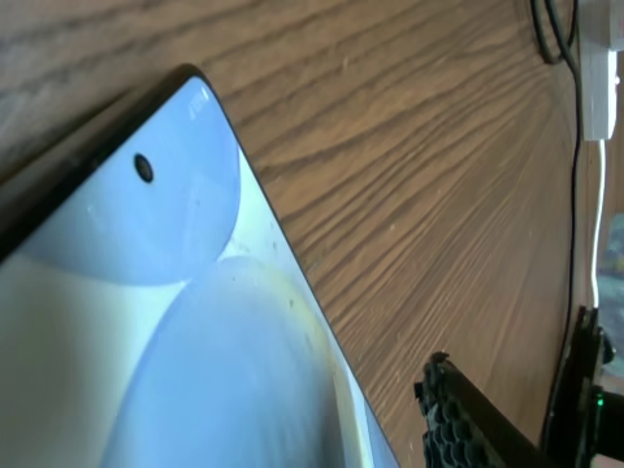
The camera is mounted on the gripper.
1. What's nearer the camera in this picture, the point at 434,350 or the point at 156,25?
point at 156,25
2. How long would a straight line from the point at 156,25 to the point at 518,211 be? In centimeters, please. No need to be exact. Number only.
25
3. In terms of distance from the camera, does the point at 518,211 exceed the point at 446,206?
Yes.
